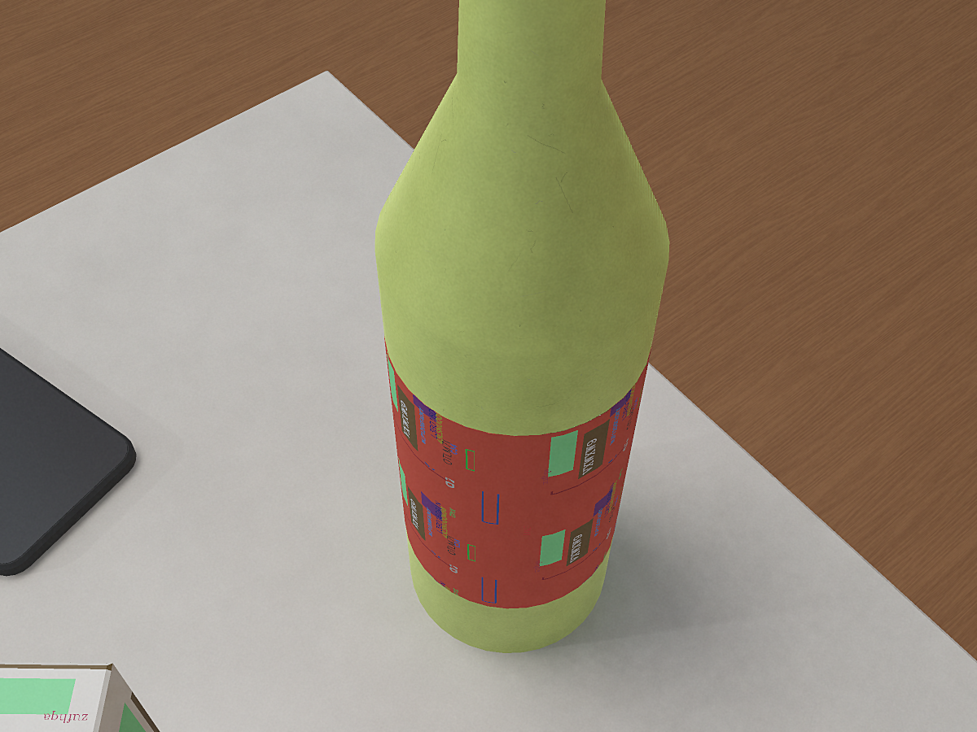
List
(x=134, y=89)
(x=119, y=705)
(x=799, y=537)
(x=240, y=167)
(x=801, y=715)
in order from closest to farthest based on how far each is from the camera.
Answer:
(x=119, y=705) < (x=801, y=715) < (x=799, y=537) < (x=240, y=167) < (x=134, y=89)

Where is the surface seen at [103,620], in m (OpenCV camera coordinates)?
(-0.145, 0.096, 0.432)

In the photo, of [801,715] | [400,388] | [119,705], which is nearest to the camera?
[119,705]

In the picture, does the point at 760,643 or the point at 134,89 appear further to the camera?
the point at 134,89

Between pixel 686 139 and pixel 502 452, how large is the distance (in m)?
1.506

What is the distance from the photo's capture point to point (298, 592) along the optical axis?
43.9cm

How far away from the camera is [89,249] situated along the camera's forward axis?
1.773 ft

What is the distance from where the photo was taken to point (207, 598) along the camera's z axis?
0.437m

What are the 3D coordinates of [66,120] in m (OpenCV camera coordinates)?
(-0.646, -0.376, 1.757)

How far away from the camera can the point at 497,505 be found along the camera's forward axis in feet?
1.099

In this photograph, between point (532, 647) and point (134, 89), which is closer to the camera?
point (532, 647)

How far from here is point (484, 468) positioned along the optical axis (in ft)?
1.047

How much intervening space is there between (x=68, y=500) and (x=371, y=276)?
0.166m

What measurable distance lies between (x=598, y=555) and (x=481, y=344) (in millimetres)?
141

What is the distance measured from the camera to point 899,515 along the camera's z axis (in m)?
1.365

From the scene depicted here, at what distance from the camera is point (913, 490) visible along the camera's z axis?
138.5cm

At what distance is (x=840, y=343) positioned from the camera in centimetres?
151.4

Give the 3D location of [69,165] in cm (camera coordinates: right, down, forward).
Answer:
(-62.0, -29.7, 170.0)

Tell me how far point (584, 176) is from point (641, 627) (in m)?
0.228

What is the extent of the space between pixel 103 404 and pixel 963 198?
58.33 inches

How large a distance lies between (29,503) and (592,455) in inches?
9.74

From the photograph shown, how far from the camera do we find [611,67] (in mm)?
1837
